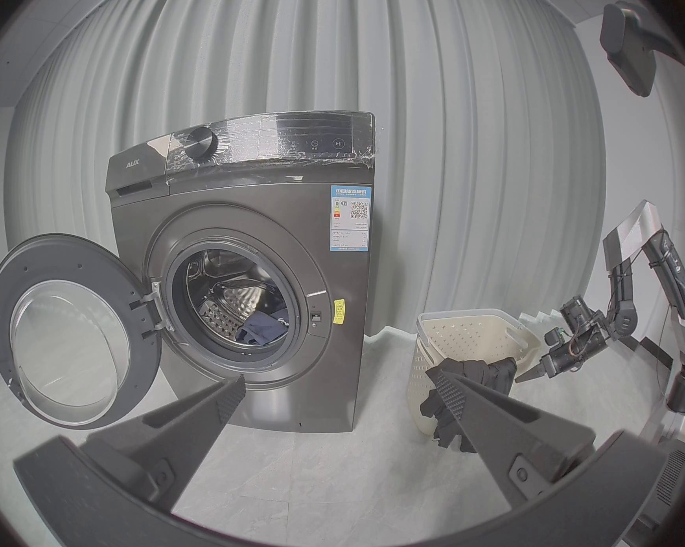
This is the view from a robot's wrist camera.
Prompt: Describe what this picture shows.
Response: A wide-angle view past two gripper fingers shows a dark grey front-loading washing machine with its door open, a pale laundry basket with black cloth hanging over its side, a robot arm on the right, and a pale curtain behind.

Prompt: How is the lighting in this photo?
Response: The scene is evenly and brightly lit, with dark corners around the edge of the wide-angle view.

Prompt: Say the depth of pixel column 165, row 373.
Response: 454 millimeters

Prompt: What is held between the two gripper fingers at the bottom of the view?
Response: Nothing is held between them.

